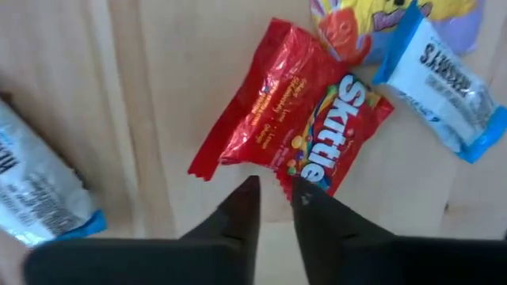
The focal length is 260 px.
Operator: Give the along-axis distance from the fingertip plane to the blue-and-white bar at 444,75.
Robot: 1.8 centimeters.
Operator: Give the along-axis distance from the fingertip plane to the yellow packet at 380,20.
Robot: 2.3 centimeters.
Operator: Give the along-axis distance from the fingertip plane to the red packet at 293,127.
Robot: 1.0 centimeters.
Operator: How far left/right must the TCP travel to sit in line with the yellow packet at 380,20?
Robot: 4.3 centimeters right.
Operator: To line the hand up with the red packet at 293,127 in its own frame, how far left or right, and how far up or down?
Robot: 0.6 centimeters right, 2.4 centimeters up.
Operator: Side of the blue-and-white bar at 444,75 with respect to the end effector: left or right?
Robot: Right.
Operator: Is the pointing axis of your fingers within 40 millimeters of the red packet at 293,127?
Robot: Yes.
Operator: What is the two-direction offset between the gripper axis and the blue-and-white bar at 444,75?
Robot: 7.2 centimeters right, 4.6 centimeters up.
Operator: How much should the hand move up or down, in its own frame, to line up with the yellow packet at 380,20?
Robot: 6.8 centimeters up.
